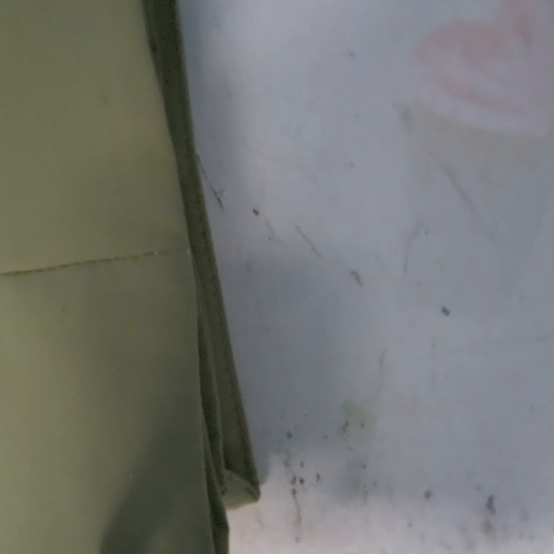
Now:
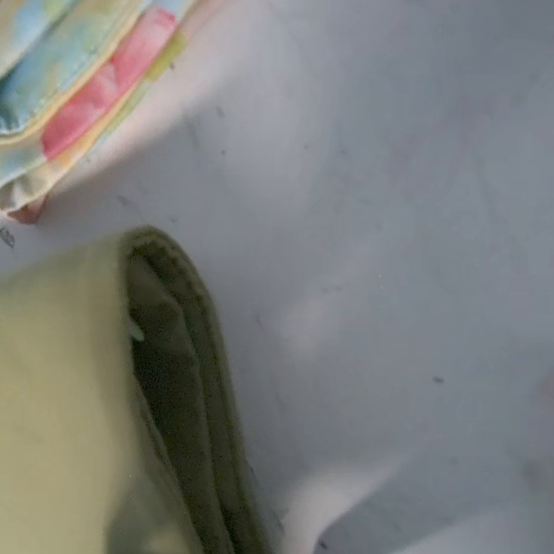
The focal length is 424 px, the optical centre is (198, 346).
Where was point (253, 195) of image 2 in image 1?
out of view
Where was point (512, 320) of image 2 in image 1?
[403, 3]
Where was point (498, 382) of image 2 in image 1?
[392, 50]
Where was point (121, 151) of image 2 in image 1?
out of view
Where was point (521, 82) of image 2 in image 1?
out of view
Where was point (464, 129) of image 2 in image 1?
out of view
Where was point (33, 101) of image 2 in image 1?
out of view
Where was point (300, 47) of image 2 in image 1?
out of view
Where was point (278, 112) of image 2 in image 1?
out of view
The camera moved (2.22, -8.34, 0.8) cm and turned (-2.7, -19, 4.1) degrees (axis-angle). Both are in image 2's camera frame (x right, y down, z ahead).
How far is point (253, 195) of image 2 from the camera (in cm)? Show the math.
Match in image 1: out of view, so can't triangulate
Depth by eye ~ 9.1 cm
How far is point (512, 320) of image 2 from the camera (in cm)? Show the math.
Match in image 1: (403, 3)
Lens distortion: small, but non-square pixels can throw off triangulation
Depth by eye ~ 7.1 cm
